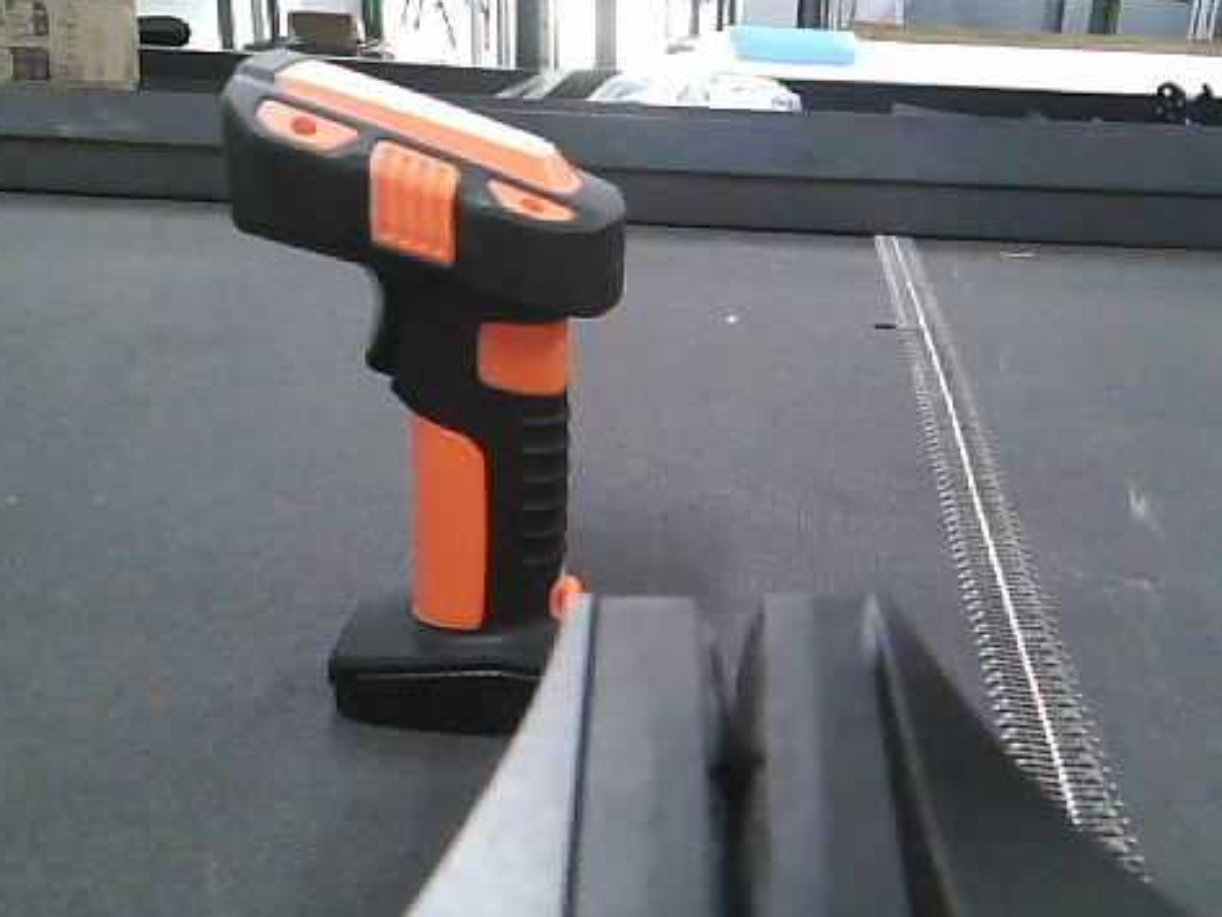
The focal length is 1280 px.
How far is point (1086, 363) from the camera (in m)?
0.688
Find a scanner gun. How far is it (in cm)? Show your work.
Pixel: (459, 387)
Endpoints: (423, 97), (423, 726)
Size in pixels = 726 − 97 = 629 px
True size ≈ 17.8 cm
Depth = focal length × true size ÷ size in pixels = 1280 × 17.8 ÷ 629 = 36.2 cm
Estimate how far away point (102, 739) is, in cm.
36.4
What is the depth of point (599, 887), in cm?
8.1
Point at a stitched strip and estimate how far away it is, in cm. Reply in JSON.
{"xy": [977, 464], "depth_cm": 56.2}
